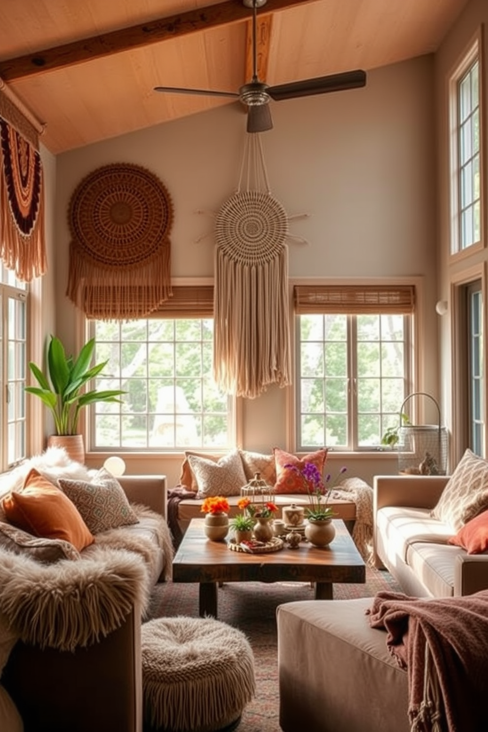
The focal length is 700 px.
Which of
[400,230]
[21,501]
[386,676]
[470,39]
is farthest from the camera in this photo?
[400,230]

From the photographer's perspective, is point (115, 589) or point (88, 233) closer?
point (115, 589)

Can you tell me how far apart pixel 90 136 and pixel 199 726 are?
4452 millimetres

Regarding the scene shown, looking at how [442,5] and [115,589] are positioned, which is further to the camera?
[442,5]

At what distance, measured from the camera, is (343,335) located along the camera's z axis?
5770 mm

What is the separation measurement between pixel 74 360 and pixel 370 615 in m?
3.84

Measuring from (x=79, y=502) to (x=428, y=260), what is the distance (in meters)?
3.43

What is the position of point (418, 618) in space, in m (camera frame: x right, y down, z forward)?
(0.48, 0.70, 1.93)

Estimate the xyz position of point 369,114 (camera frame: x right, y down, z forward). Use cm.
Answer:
(102, -205, 569)

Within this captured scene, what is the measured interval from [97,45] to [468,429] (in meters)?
3.63

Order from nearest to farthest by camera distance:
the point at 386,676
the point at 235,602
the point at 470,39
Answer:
the point at 386,676, the point at 235,602, the point at 470,39

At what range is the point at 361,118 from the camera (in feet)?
18.7

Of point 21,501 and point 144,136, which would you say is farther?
point 144,136

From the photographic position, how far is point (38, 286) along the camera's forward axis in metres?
5.15

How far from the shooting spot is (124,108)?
16.9ft

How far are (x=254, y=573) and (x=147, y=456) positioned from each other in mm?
2484

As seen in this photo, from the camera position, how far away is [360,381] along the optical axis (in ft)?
18.9

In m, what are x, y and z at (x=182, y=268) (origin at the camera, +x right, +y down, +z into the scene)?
(-0.50, -0.79, 5.67)

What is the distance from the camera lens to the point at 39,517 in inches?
127

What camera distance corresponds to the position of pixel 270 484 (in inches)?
210

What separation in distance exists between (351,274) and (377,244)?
12.7 inches

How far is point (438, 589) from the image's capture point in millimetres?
3096

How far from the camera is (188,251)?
18.6 feet
